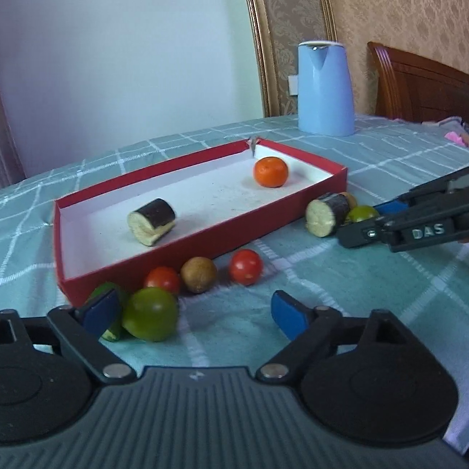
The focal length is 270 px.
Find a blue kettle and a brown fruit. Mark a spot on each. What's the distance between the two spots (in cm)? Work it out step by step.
Blue kettle: at (325, 89), depth ~ 50.6 cm
Brown fruit: at (198, 274), depth ~ 18.7 cm
Difference across the image ~ 45.9 cm
Depth difference = 50.6 - 18.7 = 31.9 cm
Straight-line distance = sqrt(difference across the image**2 + depth difference**2) = sqrt(45.9**2 + 31.9**2) = 55.9 cm
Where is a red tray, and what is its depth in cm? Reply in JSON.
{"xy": [189, 245], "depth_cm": 20.5}
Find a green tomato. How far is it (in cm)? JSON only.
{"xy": [150, 318], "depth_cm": 14.6}
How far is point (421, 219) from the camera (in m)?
0.119
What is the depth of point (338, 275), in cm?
17.9
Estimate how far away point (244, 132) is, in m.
0.627
